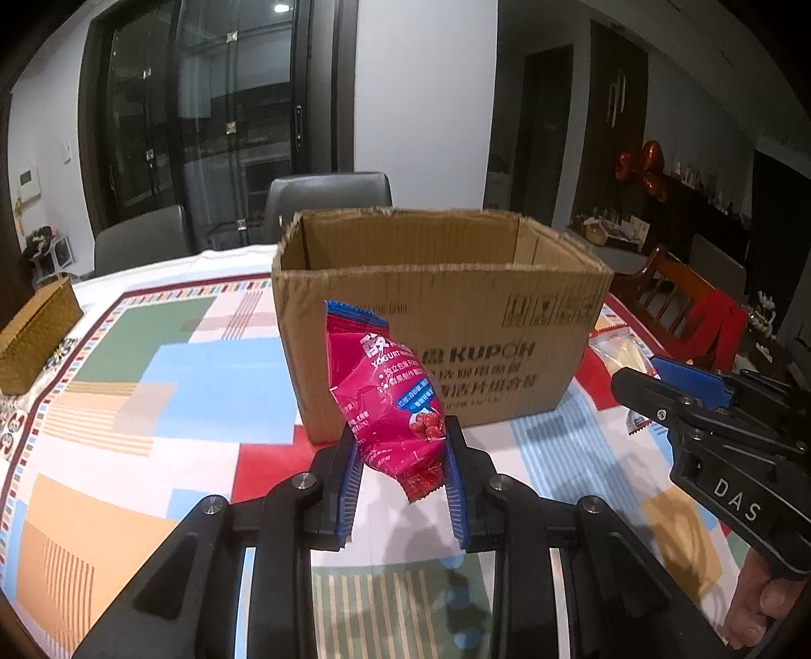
What would you say the width of the red snack bag at x=384, y=394 is? Report lengths in mm. 31
Let me know the depth of the cardboard box at x=494, y=298. Report lengths in mm. 180
Distance of the cardboard box at x=494, y=298 relative to the red snack bag at x=384, y=394? Report lengths in mm. 113
Where along the depth axis is the red snack bag at x=384, y=394, counting from the camera? Report lengths in mm. 96
